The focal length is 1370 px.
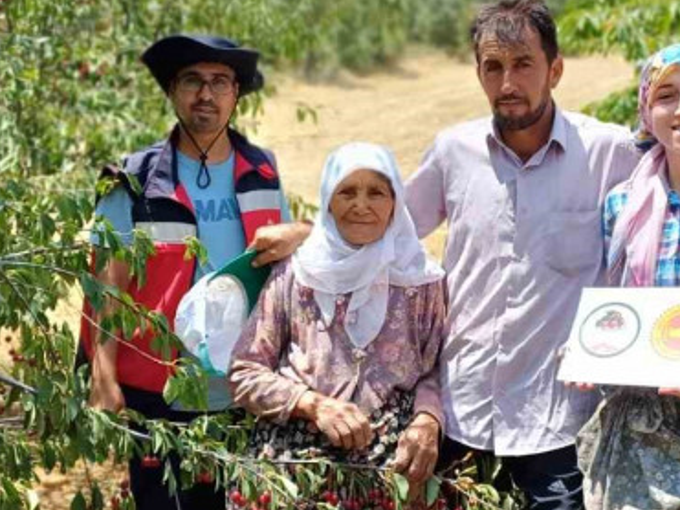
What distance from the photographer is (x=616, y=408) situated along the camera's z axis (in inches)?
114

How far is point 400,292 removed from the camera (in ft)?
10.4

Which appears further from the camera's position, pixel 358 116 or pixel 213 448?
pixel 358 116

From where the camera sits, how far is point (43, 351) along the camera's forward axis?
2.83m

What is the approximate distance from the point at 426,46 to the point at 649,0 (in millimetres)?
26379

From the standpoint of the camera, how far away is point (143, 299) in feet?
11.6

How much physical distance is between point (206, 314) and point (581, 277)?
0.88 meters

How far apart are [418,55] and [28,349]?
30.9 meters

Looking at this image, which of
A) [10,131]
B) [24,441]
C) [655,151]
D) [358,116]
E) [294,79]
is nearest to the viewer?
[24,441]

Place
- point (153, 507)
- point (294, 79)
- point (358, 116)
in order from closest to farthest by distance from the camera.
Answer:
point (153, 507) → point (358, 116) → point (294, 79)

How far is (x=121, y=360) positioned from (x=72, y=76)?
10.9 feet

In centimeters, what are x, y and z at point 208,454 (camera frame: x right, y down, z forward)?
(-25, 38, 260)

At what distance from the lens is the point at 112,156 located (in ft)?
19.9

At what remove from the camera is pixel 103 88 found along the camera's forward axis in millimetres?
6475

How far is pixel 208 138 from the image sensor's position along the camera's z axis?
12.0ft

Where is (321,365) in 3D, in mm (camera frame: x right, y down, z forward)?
(-41, 255, 3145)

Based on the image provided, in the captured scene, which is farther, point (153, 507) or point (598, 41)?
point (598, 41)

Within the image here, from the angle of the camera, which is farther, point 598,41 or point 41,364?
point 598,41

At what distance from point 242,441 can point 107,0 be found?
4.52m

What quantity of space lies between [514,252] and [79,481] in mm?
3879

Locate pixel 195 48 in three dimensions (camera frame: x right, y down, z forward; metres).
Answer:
(-0.37, -0.53, 3.57)

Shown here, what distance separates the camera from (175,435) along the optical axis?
2.70 m

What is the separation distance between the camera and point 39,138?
249 inches
